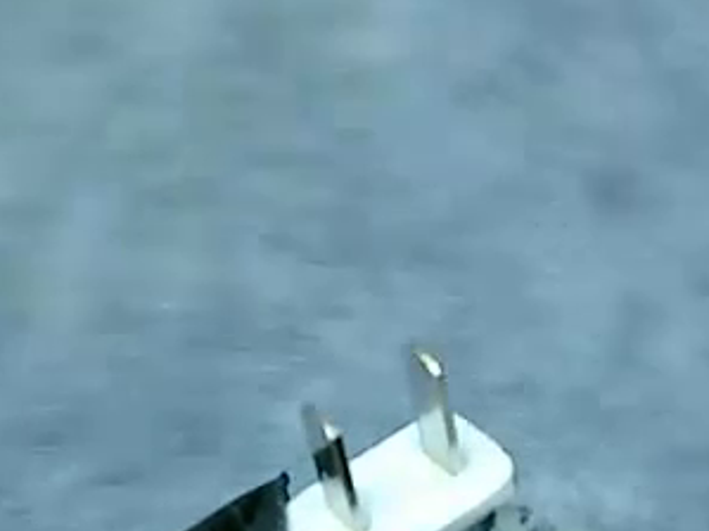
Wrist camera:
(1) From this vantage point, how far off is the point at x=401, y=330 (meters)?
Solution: That's 0.170 m.
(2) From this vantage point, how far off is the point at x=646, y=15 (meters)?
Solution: That's 0.152 m.
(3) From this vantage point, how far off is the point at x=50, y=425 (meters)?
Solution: That's 0.179 m.
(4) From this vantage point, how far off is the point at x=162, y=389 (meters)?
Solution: That's 0.176 m.
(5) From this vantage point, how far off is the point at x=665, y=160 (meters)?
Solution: That's 0.159 m.
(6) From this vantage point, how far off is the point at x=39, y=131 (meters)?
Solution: That's 0.162 m.
